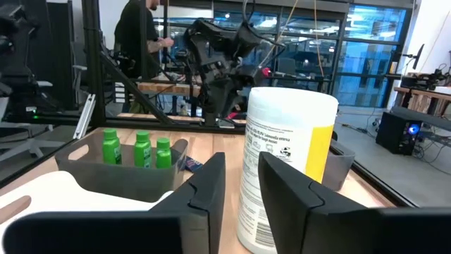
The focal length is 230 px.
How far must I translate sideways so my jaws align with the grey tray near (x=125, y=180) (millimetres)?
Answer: left by 161 millimetres
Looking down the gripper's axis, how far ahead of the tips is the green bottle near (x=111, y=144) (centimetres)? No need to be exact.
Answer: about 29 centimetres
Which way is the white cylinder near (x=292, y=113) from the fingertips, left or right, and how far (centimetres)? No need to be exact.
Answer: right by 6 centimetres
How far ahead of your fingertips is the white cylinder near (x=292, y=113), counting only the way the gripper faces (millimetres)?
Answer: about 135 millimetres
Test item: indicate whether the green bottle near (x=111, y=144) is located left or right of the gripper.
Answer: left
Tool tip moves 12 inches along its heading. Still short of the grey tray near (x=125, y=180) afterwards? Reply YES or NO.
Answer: NO
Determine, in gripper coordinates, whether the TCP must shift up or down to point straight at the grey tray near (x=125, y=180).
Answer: down
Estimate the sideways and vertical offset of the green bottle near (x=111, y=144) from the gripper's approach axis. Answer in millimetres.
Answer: left by 220 millimetres, down by 125 millimetres
